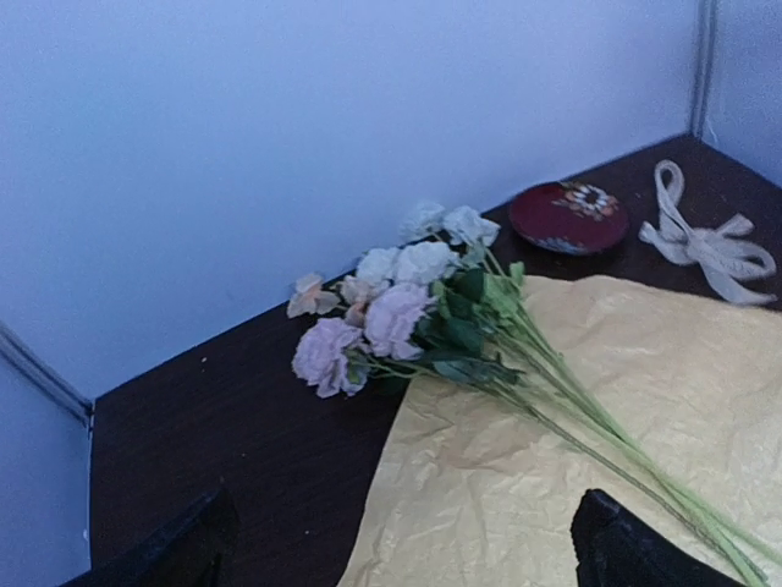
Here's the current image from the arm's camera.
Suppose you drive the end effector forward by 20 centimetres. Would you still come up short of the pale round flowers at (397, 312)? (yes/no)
yes
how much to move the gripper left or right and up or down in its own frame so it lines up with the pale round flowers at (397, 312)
0.7 centimetres to the left / 6.8 centimetres down
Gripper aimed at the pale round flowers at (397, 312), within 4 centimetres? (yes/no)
no
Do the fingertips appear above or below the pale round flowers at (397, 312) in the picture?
below
